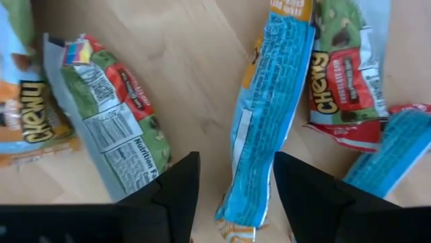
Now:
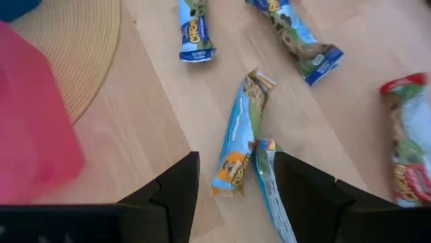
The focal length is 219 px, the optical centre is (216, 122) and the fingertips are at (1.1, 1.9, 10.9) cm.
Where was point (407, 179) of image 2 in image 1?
[326, 79]
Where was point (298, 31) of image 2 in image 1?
out of view
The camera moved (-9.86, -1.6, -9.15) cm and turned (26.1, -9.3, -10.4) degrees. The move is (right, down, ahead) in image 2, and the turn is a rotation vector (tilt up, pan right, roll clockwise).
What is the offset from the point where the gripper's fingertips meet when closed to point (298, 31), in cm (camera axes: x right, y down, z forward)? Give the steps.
Same point in image 1: out of view, so can't triangulate
Depth ≈ 21.7 cm
Right of the camera ≈ 8.3 cm
Down from the camera ≈ -9.1 cm
Offset = (right, down, depth) - fingertips = (8.3, -9.1, 21.7) - (1.1, 1.9, 10.9) = (7.2, -11.0, 10.8) cm
Is that point where the fingertips would close? no
